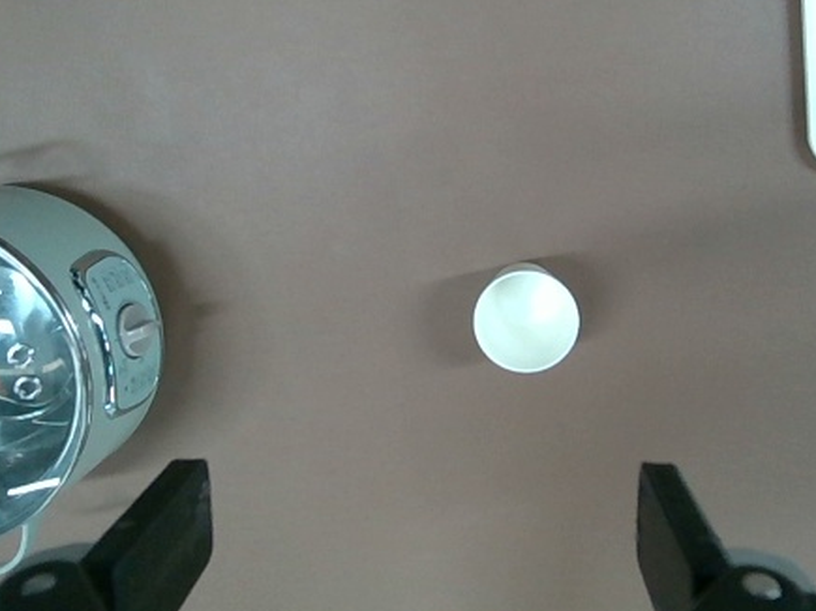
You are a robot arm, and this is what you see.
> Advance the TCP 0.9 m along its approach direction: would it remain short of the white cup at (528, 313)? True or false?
false
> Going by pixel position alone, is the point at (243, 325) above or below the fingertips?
above
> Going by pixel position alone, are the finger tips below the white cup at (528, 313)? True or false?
true
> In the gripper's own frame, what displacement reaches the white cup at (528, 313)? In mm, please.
right 55 mm, down 40 mm, forward 398 mm
